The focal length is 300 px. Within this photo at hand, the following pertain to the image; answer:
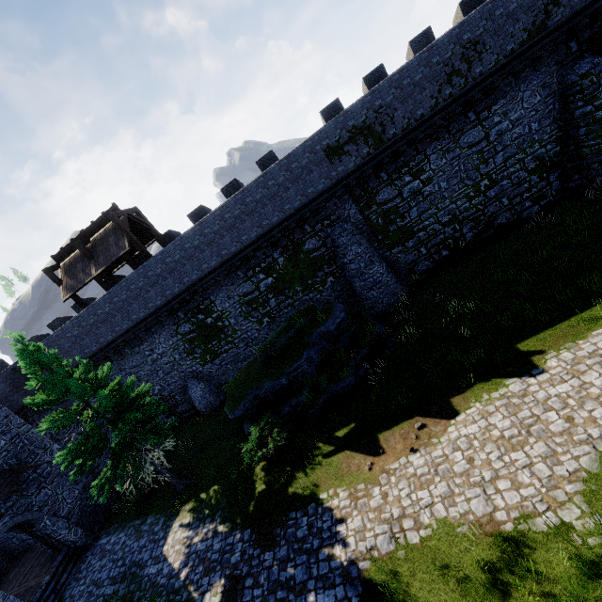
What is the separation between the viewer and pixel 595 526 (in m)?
6.14

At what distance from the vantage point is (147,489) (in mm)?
16844

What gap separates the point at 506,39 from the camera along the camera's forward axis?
1364 centimetres

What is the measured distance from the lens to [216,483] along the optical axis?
47.1 ft

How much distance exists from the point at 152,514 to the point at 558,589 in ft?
54.9

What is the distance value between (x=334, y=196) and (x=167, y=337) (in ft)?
46.6

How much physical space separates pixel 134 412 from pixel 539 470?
14.4 metres

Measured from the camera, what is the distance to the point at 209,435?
18.7 m

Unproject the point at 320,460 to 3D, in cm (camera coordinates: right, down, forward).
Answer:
(77, 640, 1208)

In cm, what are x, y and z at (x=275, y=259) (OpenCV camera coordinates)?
(-157, -254, 1825)

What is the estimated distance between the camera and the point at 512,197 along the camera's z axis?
55.2 ft

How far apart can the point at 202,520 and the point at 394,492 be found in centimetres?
882

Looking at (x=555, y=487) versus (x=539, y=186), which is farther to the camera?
(x=539, y=186)

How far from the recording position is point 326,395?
1420cm

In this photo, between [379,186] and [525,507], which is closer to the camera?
[525,507]

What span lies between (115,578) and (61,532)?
18.4 feet

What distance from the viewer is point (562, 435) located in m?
7.87

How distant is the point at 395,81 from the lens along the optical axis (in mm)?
14266

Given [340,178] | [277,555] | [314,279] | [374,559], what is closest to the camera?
[374,559]

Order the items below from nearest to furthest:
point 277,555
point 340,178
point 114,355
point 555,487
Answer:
point 555,487 → point 277,555 → point 340,178 → point 114,355

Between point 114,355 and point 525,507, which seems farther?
point 114,355

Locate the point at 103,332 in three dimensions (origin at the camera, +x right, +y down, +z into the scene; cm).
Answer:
(-1292, 207, 1973)

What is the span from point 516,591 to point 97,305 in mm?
22207
